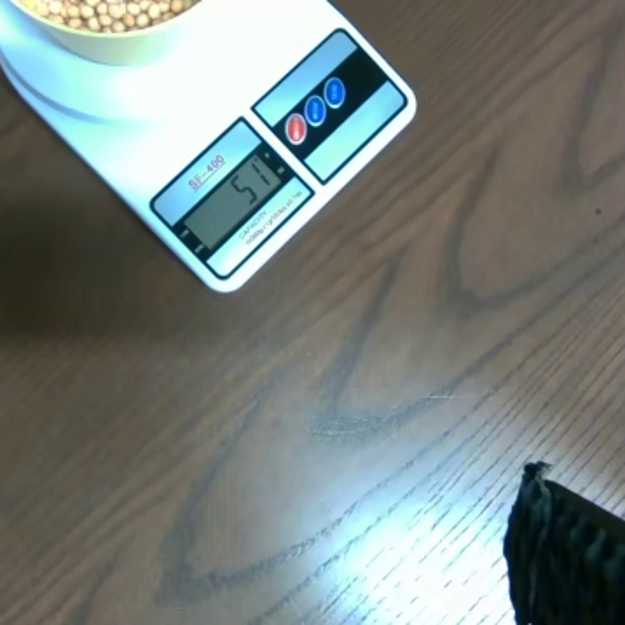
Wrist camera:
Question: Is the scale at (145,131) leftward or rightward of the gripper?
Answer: left

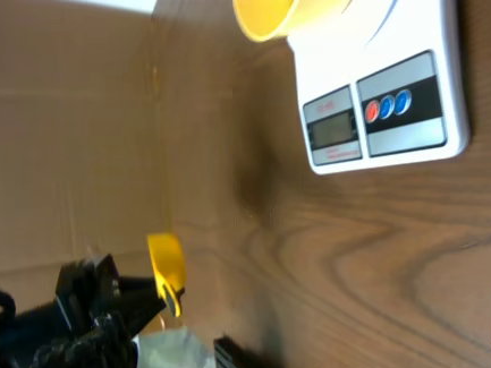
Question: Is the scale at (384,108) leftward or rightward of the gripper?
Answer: right

